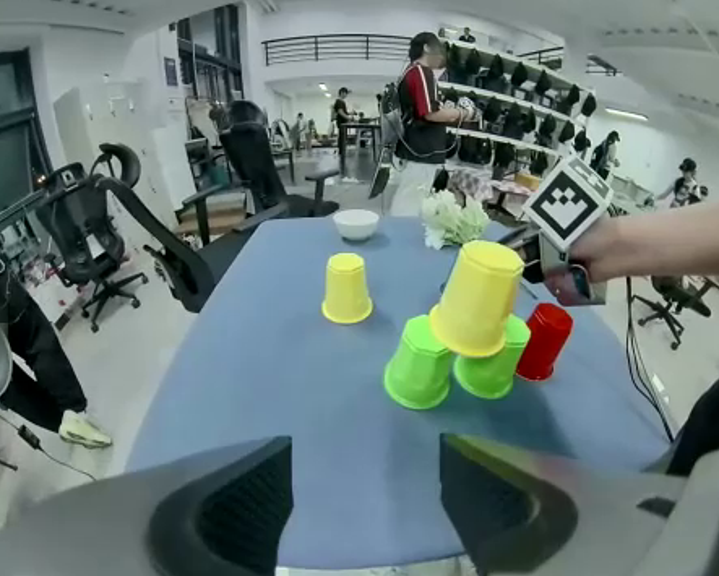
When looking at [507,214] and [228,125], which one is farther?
[507,214]

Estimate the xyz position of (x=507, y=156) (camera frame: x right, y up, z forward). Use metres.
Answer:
(1.531, 1.425, 2.233)

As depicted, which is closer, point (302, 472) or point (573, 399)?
point (302, 472)

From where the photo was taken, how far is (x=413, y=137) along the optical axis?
1.574 m

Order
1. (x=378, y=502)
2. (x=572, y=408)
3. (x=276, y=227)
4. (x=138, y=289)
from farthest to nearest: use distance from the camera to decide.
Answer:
1. (x=138, y=289)
2. (x=276, y=227)
3. (x=572, y=408)
4. (x=378, y=502)

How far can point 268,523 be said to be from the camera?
5.6 centimetres

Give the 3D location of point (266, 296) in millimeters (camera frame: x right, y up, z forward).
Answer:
(-149, -11, 382)

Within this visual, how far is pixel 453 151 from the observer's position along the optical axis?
2.233m

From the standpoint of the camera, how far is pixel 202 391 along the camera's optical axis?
234mm

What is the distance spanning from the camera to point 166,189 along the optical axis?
2.413m

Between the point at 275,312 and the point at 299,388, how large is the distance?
13.9 centimetres

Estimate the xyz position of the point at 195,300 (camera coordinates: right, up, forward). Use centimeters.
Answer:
(-69.2, -4.0, 92.5)

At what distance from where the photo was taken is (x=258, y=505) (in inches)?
2.15

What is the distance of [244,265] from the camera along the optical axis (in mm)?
463

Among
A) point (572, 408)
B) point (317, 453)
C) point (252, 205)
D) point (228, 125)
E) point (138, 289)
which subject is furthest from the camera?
point (138, 289)

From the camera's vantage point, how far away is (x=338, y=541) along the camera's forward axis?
0.129 metres

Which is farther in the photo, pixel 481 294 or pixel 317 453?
pixel 317 453

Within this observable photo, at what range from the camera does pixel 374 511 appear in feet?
0.487

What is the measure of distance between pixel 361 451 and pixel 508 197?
275.5 cm

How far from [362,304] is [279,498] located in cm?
27.5

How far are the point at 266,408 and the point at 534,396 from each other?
0.302 metres

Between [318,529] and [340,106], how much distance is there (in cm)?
582.5

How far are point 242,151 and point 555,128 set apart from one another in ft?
9.988
